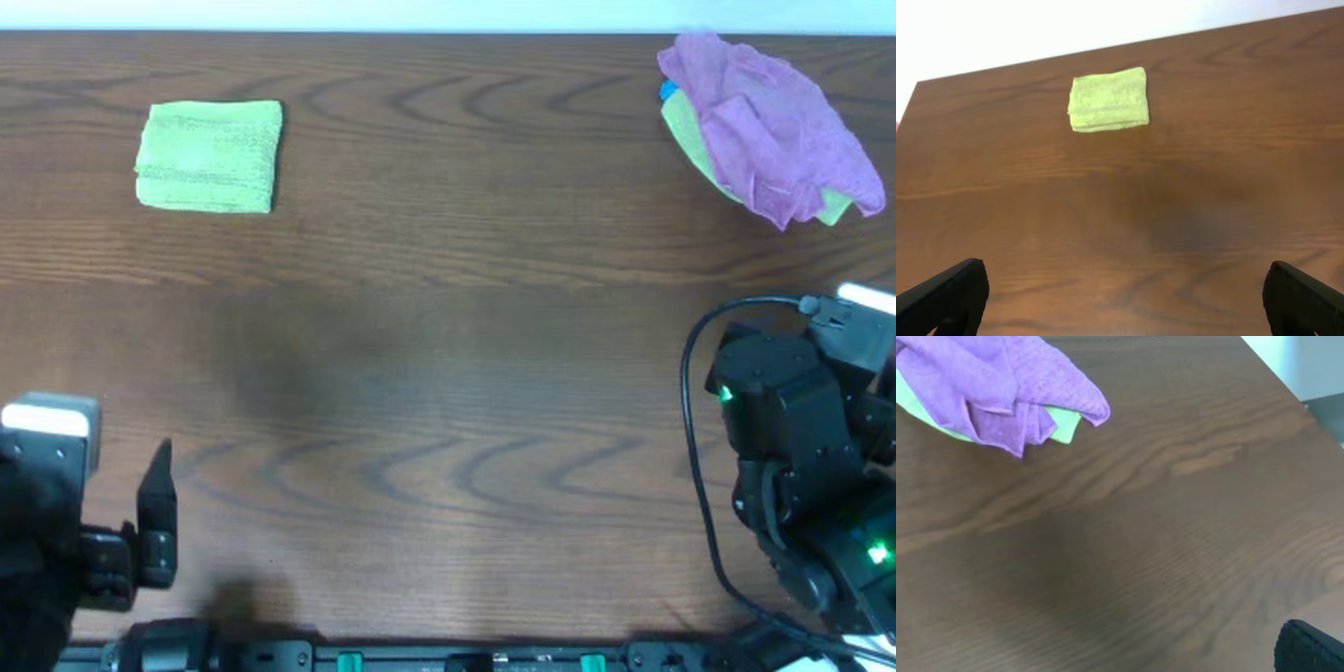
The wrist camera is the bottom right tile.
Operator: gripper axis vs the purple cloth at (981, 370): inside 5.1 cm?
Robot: no
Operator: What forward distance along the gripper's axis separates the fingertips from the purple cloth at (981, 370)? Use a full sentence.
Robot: The purple cloth at (981, 370) lies ahead of the gripper tips, along the gripper axis, by 311 mm.
